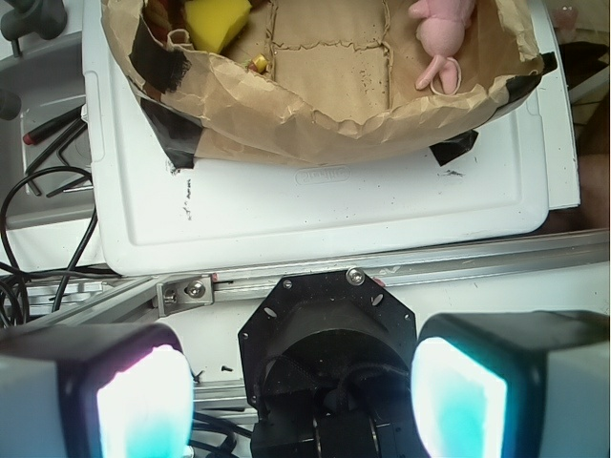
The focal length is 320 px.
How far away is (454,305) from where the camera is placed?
0.279 meters

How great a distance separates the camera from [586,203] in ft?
0.926

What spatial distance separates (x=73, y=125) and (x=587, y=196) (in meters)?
0.504

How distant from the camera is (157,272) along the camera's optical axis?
27.4cm

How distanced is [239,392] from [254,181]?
18.7cm

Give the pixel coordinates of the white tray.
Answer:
(325, 204)

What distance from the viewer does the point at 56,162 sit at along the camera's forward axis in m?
0.287

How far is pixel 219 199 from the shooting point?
10.95 inches

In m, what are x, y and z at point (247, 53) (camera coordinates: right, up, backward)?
(-0.038, 0.160, -0.274)

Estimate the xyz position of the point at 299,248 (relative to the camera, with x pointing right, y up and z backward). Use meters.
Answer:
(0.008, -0.013, -0.277)

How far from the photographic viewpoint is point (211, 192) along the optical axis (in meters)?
0.278

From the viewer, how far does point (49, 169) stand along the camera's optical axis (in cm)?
28.3

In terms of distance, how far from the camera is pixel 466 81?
0.831ft
